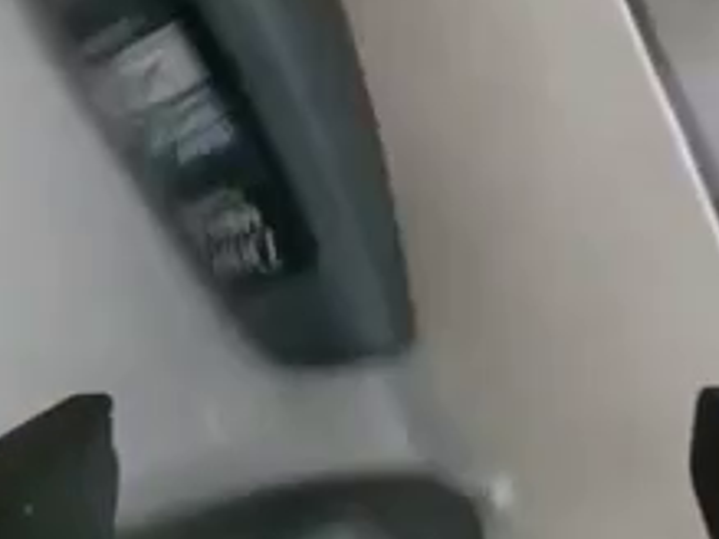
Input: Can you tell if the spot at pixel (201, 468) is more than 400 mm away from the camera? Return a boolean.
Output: false
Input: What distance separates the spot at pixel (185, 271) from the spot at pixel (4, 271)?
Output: about 31 mm
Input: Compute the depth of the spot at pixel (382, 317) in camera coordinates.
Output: about 182 mm
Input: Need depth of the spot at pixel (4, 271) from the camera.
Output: about 166 mm
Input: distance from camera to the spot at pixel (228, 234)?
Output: about 175 mm
